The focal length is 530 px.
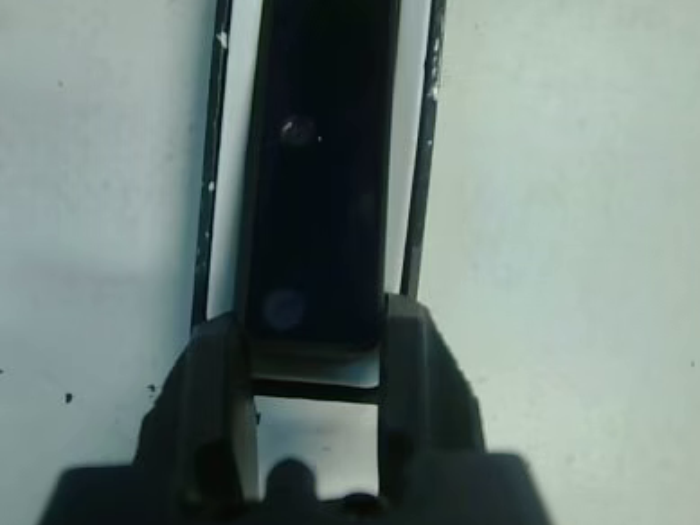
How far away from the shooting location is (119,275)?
5.62 inches

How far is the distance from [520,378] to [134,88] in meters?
0.135

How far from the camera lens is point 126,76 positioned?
148 mm

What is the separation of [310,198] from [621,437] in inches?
4.66

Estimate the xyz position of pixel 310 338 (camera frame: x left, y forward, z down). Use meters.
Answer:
(0.009, 0.114, 0.017)

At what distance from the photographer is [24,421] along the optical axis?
136 millimetres

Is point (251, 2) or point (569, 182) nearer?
point (251, 2)

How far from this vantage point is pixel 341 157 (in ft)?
0.410

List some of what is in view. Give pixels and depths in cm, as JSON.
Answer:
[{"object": "box", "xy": [236, 112], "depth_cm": 12.8}]

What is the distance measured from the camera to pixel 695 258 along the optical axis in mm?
168

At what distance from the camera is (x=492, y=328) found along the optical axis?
157 mm

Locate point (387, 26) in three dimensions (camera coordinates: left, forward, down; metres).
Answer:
(-0.008, 0.131, -0.053)

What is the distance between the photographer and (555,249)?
162mm

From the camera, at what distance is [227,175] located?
12.6 cm

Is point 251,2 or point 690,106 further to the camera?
point 690,106

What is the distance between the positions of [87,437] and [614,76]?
0.595 feet

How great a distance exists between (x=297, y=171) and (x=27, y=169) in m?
0.077
